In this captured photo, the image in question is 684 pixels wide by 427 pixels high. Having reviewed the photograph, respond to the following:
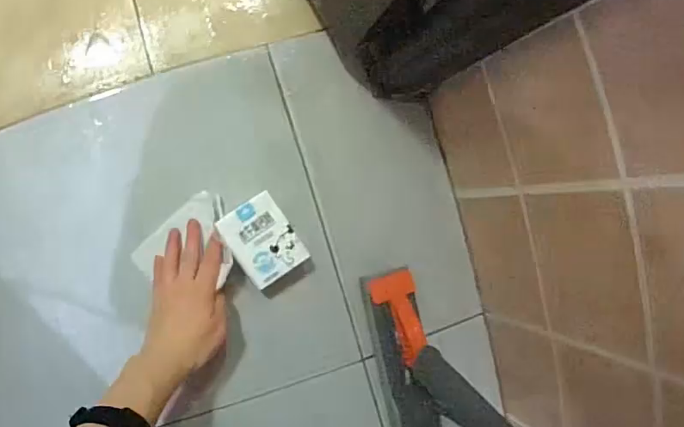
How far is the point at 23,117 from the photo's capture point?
1.715ft

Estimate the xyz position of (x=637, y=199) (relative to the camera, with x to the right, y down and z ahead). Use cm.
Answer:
(21.3, -1.2, 33.7)

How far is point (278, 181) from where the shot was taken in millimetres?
582

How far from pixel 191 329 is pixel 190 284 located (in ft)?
0.175

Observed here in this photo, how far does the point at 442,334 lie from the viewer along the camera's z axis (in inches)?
26.16

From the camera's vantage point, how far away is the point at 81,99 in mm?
539

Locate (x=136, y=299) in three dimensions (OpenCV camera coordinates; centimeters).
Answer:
(-22.3, 9.4, 54.3)

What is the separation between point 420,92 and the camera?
0.575 m

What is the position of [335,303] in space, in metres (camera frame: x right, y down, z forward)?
(-0.007, 0.102, 0.594)

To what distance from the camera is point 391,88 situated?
1.907 ft

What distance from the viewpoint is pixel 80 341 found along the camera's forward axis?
0.532 meters

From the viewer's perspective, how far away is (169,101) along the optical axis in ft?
1.826

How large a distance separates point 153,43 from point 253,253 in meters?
0.269

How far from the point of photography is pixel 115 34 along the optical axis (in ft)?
1.796
